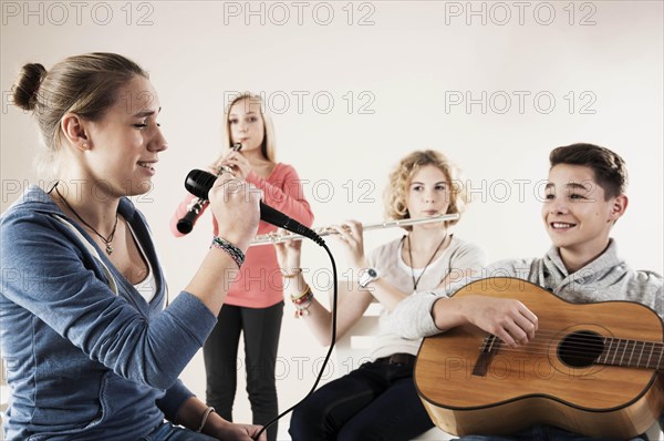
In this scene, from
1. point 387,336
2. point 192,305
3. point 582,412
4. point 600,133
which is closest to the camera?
point 192,305

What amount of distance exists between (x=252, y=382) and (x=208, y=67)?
1.65 meters

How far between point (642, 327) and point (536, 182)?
5.95 ft

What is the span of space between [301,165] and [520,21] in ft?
3.92

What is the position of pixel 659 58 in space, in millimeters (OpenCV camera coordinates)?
(1419, -703, 3121)

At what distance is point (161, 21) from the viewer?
3439mm

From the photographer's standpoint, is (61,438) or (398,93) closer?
(61,438)

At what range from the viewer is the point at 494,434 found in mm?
1556

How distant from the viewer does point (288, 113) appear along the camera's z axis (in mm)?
3404

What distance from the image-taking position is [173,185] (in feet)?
11.3

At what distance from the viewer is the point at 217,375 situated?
246 centimetres

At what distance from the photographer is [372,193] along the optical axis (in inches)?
133

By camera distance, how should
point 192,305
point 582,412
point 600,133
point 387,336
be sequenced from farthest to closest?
point 600,133 → point 387,336 → point 582,412 → point 192,305

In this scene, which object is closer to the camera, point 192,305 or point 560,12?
point 192,305

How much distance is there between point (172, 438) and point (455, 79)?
249cm

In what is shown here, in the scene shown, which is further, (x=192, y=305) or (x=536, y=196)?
(x=536, y=196)

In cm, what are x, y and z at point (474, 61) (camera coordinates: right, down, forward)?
(65, -73, 329)

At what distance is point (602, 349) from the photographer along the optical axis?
1.51 m

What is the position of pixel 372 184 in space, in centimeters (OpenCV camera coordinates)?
(19, -17, 336)

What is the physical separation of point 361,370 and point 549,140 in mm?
1692

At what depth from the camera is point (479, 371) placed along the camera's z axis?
160 cm

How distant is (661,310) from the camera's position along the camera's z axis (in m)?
1.64

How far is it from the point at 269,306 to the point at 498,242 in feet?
4.34
